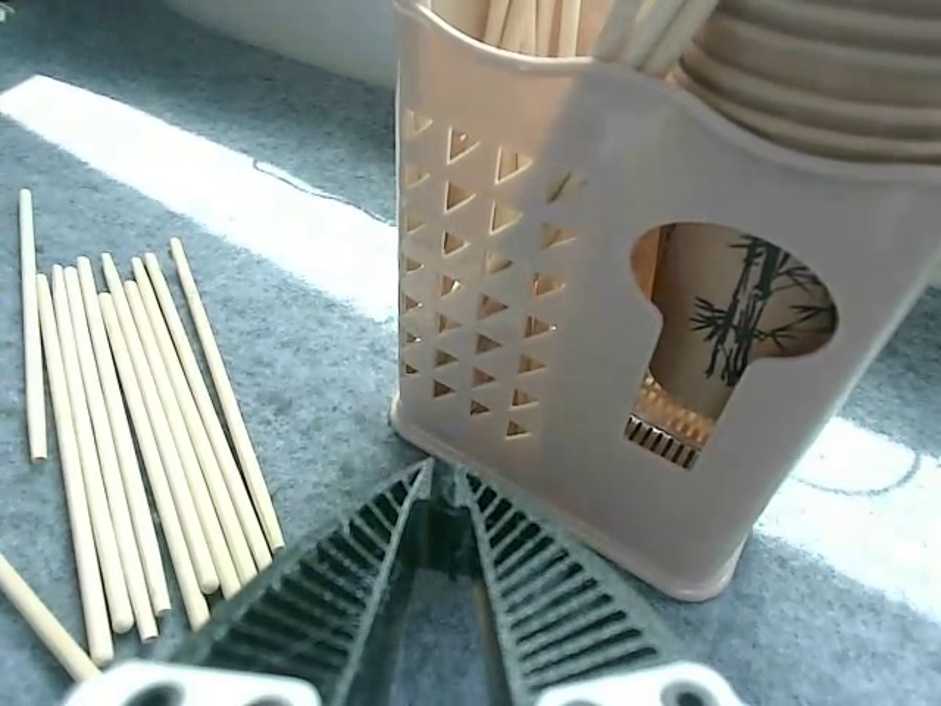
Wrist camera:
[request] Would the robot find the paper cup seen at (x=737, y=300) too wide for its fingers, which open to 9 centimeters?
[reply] no
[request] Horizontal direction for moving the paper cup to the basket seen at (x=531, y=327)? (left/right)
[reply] left
